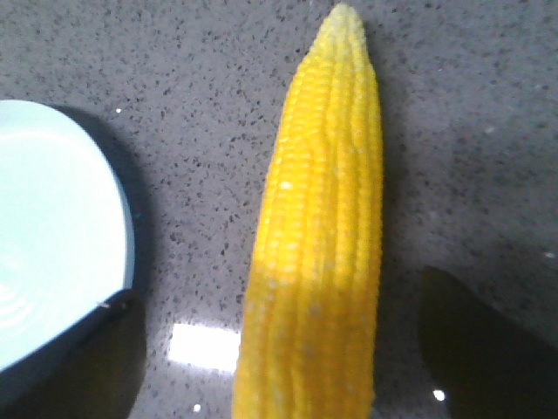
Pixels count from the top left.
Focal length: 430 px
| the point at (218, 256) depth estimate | 215 millimeters. |
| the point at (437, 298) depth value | 106 millimeters. |
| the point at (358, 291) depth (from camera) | 148 millimeters. |
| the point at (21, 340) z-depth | 232 millimeters. |
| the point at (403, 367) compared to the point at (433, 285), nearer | The point at (433, 285). |
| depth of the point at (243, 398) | 145 millimeters. |
